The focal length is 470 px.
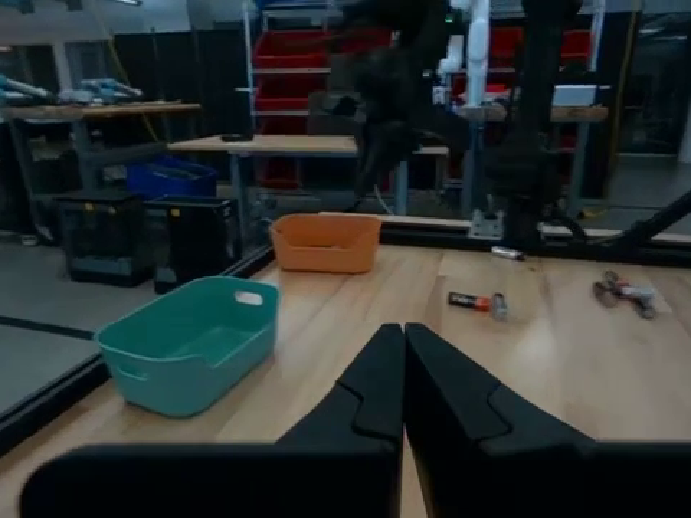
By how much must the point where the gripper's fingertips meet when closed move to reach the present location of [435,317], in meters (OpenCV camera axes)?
(0.088, 0.046, 0.413)

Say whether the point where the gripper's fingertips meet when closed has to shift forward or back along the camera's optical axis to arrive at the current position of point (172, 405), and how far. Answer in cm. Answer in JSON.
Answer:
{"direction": "forward", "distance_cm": 25.5}

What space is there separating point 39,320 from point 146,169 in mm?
1382

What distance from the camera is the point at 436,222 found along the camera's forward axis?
843 millimetres

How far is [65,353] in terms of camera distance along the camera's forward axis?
80.38 inches

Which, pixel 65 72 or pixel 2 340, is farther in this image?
pixel 65 72

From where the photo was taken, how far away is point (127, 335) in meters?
0.41

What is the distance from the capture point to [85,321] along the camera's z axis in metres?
2.33

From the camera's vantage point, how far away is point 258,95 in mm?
3790

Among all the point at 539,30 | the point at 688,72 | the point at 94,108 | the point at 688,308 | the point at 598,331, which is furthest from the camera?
the point at 688,72

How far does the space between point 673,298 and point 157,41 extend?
478.0 cm

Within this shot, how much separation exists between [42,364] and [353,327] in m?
1.96

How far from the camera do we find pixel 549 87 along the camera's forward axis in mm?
647

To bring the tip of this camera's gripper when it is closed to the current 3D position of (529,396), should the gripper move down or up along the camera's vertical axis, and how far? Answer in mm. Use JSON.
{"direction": "down", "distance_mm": 95}

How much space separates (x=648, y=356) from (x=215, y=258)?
239.4cm

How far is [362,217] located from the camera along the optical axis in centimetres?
70.1

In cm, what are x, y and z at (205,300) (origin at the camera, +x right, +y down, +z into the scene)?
(-14.5, 4.3, 48.5)

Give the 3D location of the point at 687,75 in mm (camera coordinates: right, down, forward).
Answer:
(3414, -1832, 4537)

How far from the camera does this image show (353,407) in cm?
6.5

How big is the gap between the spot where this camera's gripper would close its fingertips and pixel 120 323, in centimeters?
35.6

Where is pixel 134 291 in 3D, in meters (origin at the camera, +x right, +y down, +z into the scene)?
(-1.208, 0.187, 2.693)

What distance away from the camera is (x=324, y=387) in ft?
1.32

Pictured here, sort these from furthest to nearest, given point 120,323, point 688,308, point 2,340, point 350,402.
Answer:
point 2,340 → point 688,308 → point 120,323 → point 350,402

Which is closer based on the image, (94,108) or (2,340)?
(2,340)

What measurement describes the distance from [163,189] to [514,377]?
3.29 metres

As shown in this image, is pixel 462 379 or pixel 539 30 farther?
pixel 539 30

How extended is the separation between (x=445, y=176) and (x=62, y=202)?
102.56 inches
